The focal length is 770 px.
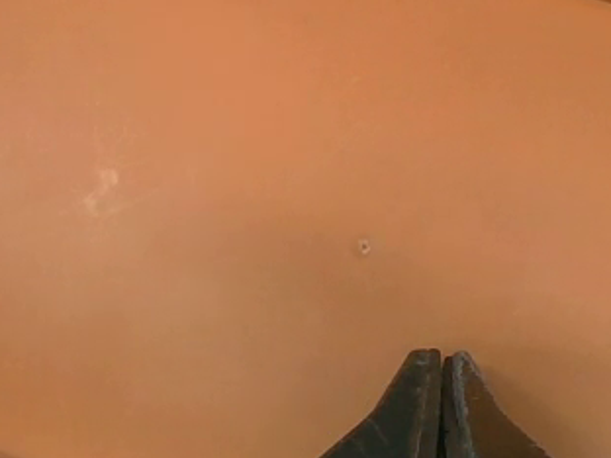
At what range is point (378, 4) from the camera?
16.9 centimetres

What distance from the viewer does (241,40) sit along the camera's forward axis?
0.572ft

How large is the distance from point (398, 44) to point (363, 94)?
0.044 ft

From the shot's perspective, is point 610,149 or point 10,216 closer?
point 610,149

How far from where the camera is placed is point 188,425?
15.8 centimetres

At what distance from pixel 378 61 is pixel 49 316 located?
8.7 centimetres

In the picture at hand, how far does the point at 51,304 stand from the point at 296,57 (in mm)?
73

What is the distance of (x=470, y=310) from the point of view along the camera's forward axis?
151 millimetres

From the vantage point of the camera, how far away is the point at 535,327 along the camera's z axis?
14.7 centimetres

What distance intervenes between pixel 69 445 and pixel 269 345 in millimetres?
45

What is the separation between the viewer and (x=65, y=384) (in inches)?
6.55

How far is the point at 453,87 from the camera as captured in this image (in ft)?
0.529

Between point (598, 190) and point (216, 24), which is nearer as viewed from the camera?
point (598, 190)

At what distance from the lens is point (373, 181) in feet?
0.528

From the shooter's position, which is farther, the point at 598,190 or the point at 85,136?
the point at 85,136

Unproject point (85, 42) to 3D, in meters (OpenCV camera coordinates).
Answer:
(-0.047, -0.041, 0.183)

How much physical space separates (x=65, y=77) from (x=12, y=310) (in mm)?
52

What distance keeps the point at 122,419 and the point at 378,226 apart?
65 mm

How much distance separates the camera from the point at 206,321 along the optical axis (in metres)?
0.163

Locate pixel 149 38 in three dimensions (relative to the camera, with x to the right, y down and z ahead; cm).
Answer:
(-3.3, -4.1, 17.9)

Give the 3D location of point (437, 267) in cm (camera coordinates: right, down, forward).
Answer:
(2.7, 0.8, 15.4)
